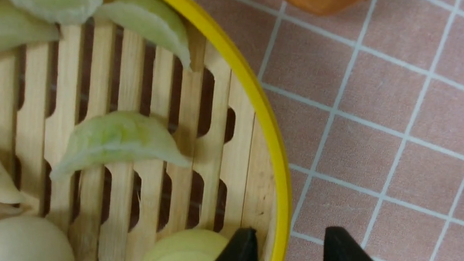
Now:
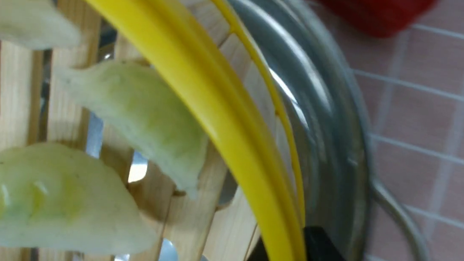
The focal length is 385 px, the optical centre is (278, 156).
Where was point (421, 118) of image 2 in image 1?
out of view
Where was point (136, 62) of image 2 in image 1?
out of view
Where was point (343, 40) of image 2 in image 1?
out of view
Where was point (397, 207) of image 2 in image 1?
out of view
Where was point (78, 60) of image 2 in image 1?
out of view
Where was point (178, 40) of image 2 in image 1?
out of view
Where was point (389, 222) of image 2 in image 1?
out of view
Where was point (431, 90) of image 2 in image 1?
out of view
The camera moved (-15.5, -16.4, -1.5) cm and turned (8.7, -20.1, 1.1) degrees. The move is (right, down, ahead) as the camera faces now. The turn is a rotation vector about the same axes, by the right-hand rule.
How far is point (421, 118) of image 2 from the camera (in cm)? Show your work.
In image 1: out of view, so can't triangulate
Estimated depth ≈ 25.2 cm
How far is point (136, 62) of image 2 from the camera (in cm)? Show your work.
In image 1: out of view, so can't triangulate
Estimated depth ≈ 10.6 cm
